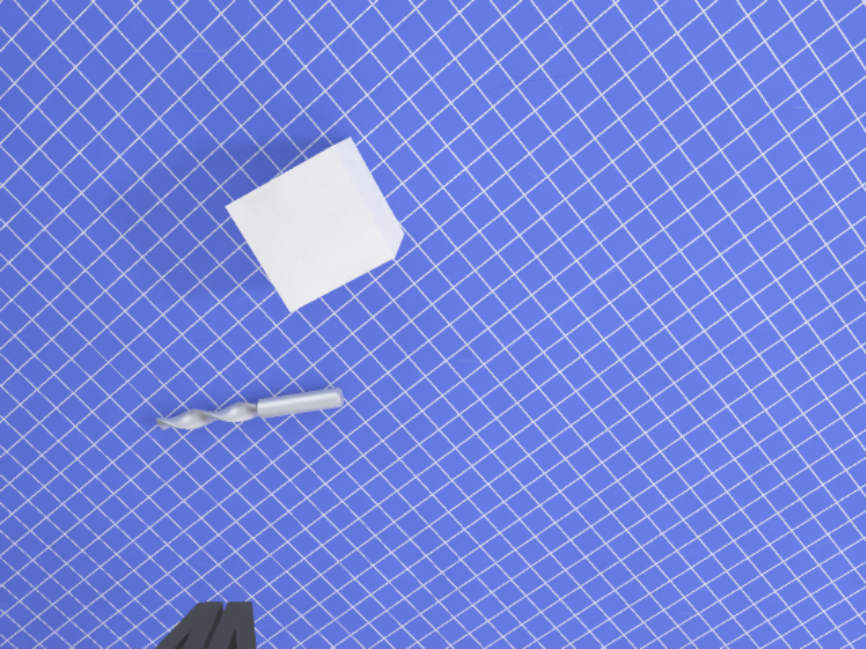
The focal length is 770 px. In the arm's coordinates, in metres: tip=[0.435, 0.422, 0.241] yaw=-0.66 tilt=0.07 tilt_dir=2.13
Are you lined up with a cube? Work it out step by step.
Cube: at (318, 225)
Going straight down, the gripper lands at: (386, 269)
Offset right in the image ≈ -0.018 m
Offset up in the image ≈ 0.025 m
Image right, in the arm's axes = (cos(yaw), sin(yaw)) = (cos(-0.66), sin(-0.66)) = (0.790, -0.613)
Image up, in the arm's axes = (-sin(yaw), cos(yaw)) = (0.613, 0.790)
Move = offset right * image right + offset up * image up = -0.018 * (0.790, -0.613) + 0.025 * (0.613, 0.790) = (0.001, 0.031) m
Target = tip + move = (0.435, 0.422) + (0.001, 0.031) = (0.436, 0.453) m
Distance to move = sqrt(0.001^2 + 0.031^2) = 0.031 m
Lined up (within 0.02 m)? 0.031 >= 0.02, so no
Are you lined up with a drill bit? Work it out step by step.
Drill bit: at (259, 409)
Going straight down, the gripper lands at: (386, 269)
Offset right in the image ≈ -0.052 m
Offset up in the image ≈ -0.057 m
Image right, in the arm's axes = (cos(yaw), sin(yaw)) = (cos(-0.66), sin(-0.66)) = (0.790, -0.613)
Image up, in the arm's axes = (-sin(yaw), cos(yaw)) = (0.613, 0.790)
Move = offset right * image right + offset up * image up = -0.052 * (0.790, -0.613) + (-0.057) * (0.613, 0.790) = (-0.076, -0.013) m
Target = tip + move = (0.435, 0.422) + (-0.076, -0.013) = (0.359, 0.409) m
Distance to move = sqrt((-0.076)^2 + (-0.013)^2) = 0.077 m
Lined up (within 0.02 m)? 0.077 >= 0.02, so no
